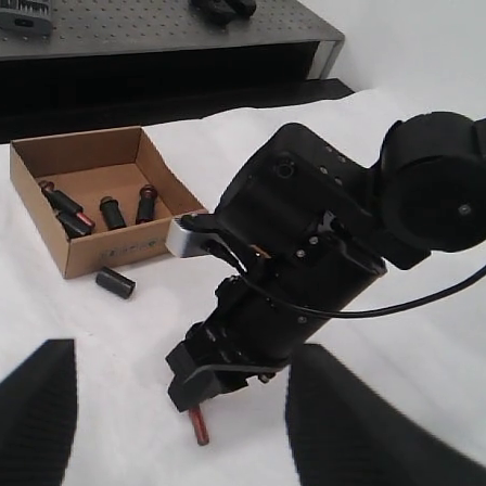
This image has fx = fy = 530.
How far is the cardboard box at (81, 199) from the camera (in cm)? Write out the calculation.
Actual size ≈ 15.5 cm
Edge pixels: (30, 212), (174, 176)
Apparent size = sqrt((174 - 30)^2 + (212 - 176)^2) = 148 px
Distance = focal length * actual size / apparent size = 530 * 15.5 / 148 = 55.5 cm
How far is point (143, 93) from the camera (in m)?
0.76
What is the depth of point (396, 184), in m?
0.28
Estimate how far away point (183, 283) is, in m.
0.52
